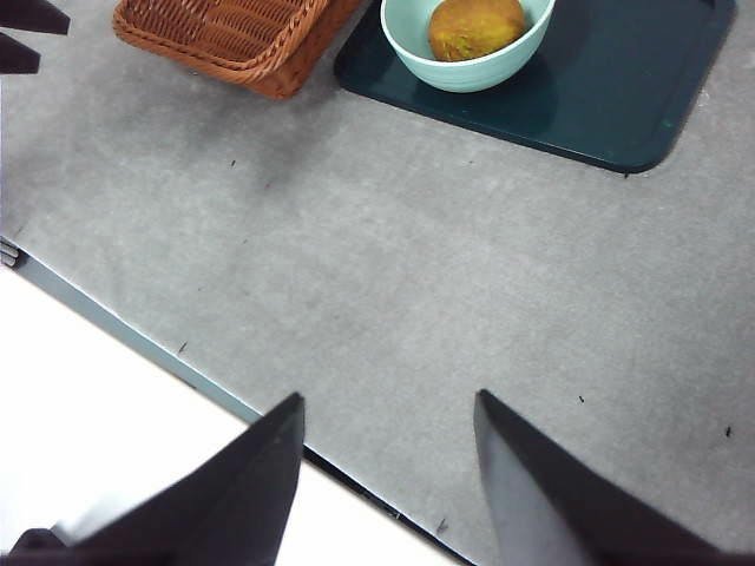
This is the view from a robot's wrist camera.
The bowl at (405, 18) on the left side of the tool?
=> no
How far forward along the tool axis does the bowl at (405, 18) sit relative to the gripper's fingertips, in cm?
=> 32.8
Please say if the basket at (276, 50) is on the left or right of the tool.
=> left
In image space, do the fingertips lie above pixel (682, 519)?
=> yes
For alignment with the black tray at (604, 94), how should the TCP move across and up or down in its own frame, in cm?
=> right by 15.1; up by 5.9
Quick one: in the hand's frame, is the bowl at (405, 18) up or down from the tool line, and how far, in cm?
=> up by 11.0
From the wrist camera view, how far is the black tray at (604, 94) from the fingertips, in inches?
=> 13.0
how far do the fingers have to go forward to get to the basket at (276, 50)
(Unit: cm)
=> 31.7
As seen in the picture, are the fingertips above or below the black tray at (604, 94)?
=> below
